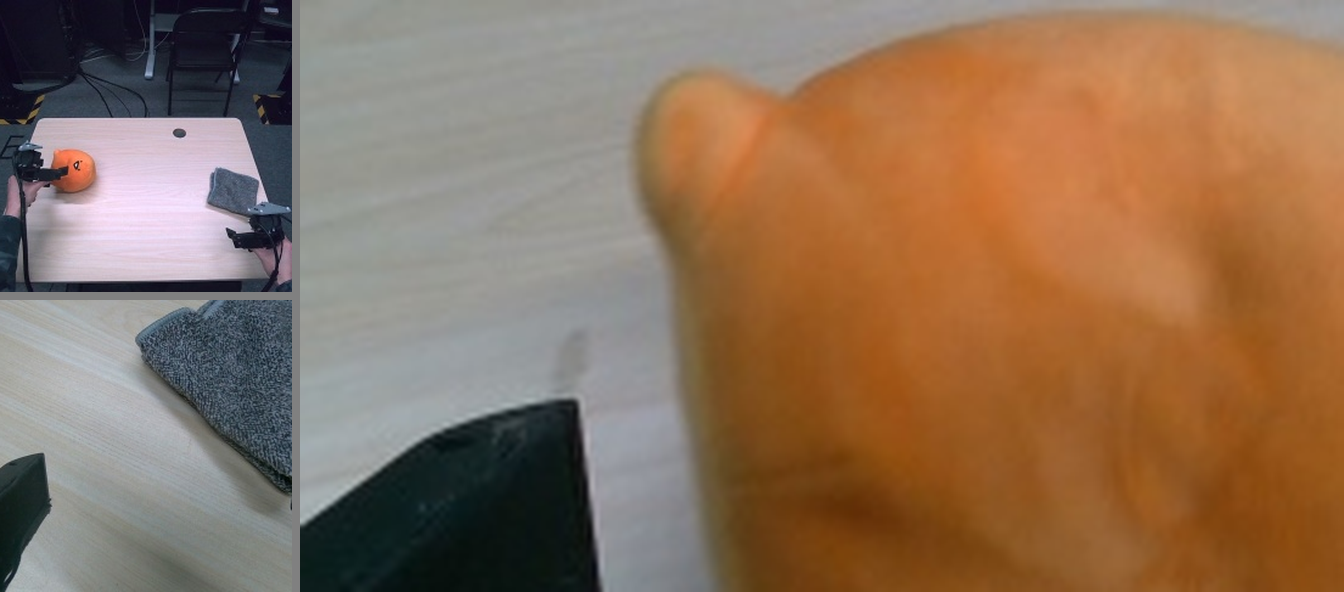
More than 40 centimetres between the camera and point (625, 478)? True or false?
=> false
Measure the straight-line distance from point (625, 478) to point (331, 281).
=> 7.7 centimetres
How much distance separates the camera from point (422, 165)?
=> 25.3 centimetres
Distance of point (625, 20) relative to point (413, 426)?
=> 11.7 centimetres
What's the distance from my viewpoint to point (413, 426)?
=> 21.5 centimetres
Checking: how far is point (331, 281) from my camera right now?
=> 23.5 centimetres
